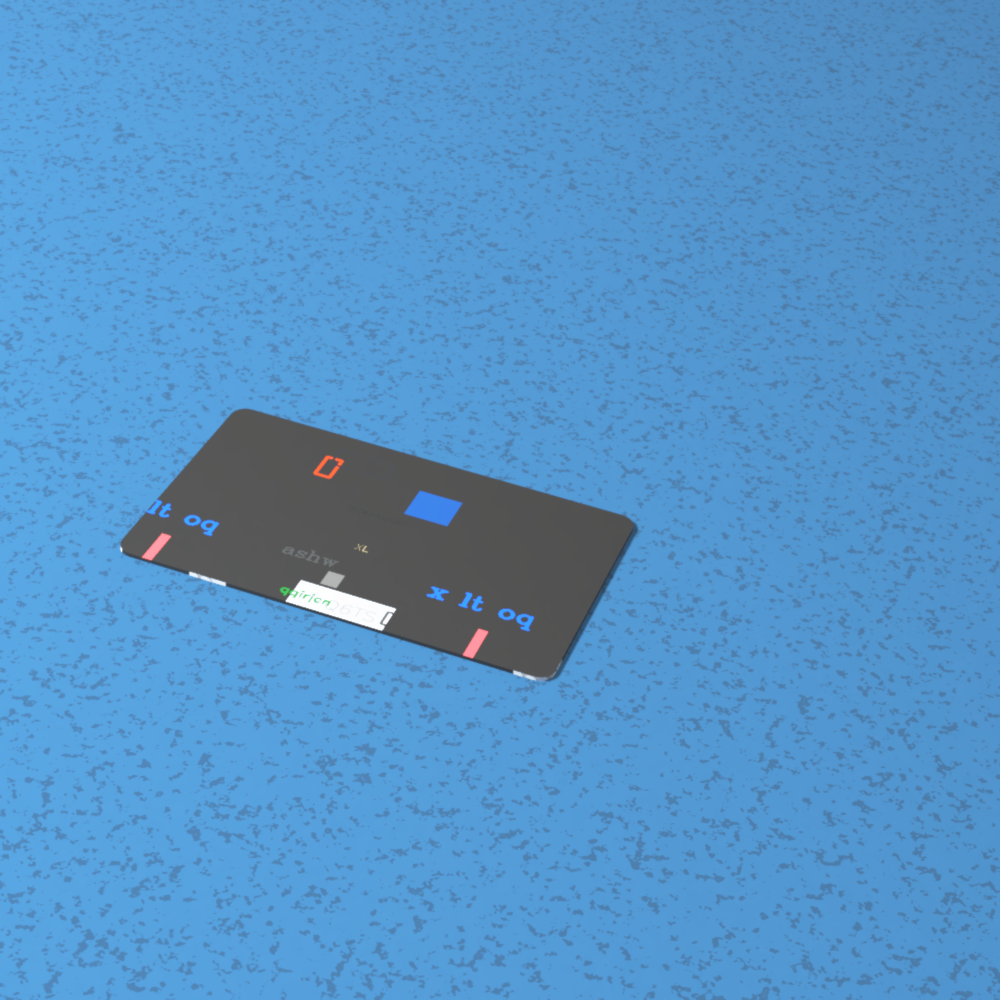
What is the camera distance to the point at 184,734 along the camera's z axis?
0.38m

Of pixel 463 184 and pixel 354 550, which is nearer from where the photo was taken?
pixel 354 550

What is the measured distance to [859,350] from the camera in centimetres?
50.1

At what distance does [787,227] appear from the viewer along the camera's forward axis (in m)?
0.55

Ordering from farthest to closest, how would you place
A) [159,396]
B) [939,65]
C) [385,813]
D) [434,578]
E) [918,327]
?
[939,65], [918,327], [159,396], [434,578], [385,813]

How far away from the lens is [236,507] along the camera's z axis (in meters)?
0.43

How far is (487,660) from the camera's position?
401 millimetres

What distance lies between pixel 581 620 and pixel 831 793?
0.06 metres

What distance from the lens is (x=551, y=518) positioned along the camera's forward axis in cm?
43.7

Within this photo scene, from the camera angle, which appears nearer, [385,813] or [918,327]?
[385,813]

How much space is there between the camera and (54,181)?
0.53m

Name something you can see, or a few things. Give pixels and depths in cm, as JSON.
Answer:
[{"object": "card", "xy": [385, 542], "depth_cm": 42.6}]

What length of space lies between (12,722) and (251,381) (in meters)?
0.11

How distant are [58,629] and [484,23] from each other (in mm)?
285

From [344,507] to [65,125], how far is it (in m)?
0.17

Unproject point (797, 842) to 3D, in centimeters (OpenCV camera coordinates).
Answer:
(4.9, 5.7, 37.1)

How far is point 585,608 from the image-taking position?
1.363 ft

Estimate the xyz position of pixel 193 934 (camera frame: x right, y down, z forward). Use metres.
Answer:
(-0.047, 0.066, 0.343)
